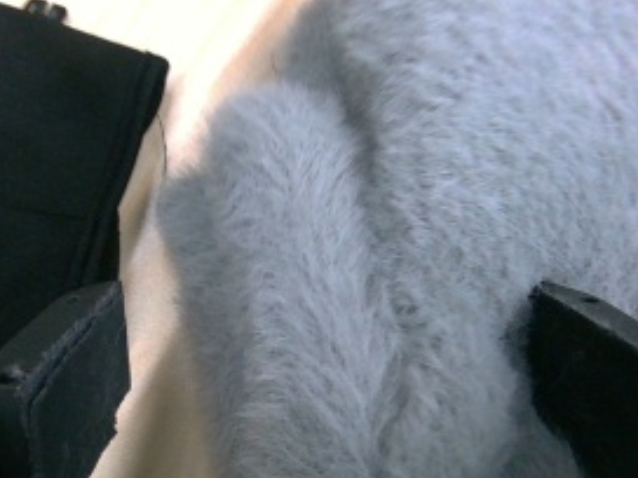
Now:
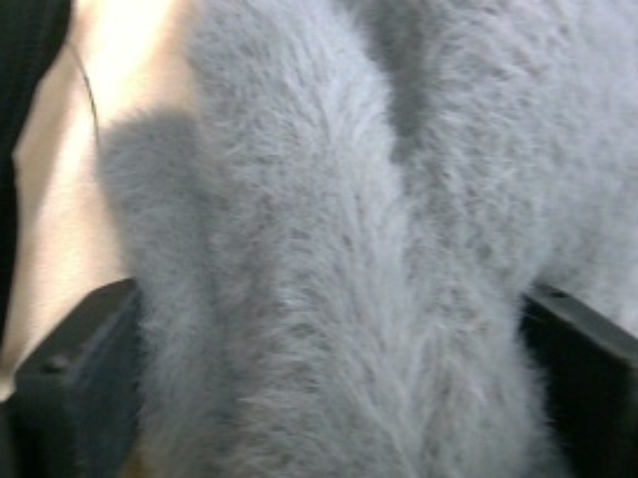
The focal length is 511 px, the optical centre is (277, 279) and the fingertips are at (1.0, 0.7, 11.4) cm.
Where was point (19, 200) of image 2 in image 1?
[120, 242]
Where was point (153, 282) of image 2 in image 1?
[209, 314]
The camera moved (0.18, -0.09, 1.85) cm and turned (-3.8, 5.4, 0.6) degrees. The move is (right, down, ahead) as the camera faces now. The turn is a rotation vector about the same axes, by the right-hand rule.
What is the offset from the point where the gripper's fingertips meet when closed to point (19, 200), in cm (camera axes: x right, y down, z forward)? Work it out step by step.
In image 1: (120, 242)
Lens distortion: small
Corrected for the turn = (120, 242) rotated by (3.8, -5.4, -0.6) degrees = (64, 208)
Shift in x = 64 - 19 = 45 px
Pixels from centre = 64 - 277 = -213 px
Depth = (focal length × move right - pixels from centre × move ahead) / shift = (511 × 0.18 - (-213) × 1.85) / 45 = (91.98 - (-394.05)) / 45 = 486.03 / 45 = 10.8 cm
Right of the camera = (x - centre x) × depth / focal length = (19 - 277) × 10.8 / 511 = -5.5 cm
Down from the camera = (y - centre y) × depth / focal length = (200 - 279) × 10.8 / 511 = -1.7 cm
Offset = (right, down, depth) - fingertips = (-5.5, -1.7, 10.8) - (1.0, 0.7, 11.4) = (-6.5, -2.4, -0.6) cm
Between the fingers? no
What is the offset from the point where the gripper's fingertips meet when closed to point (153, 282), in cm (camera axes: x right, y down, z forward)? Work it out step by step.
In image 1: (209, 314)
Lens distortion: small
Corrected for the turn = (209, 314) rotated by (3.8, -5.4, -0.6) degrees = (160, 281)
Shift in x = 160 - 153 = 7 px, too small to triangulate
Depth by eye ≈ 9.2 cm
Right of the camera = (x - centre x) × depth / focal length = (153 - 277) × 9.2 / 511 = -2.2 cm
Down from the camera = (y - centre y) × depth / focal length = (282 - 279) × 9.2 / 511 = 0.1 cm
Offset = (right, down, depth) - fingertips = (-2.2, 0.1, 9.2) - (1.0, 0.7, 11.4) = (-3.2, -0.6, -2.2) cm
Between the fingers? maybe
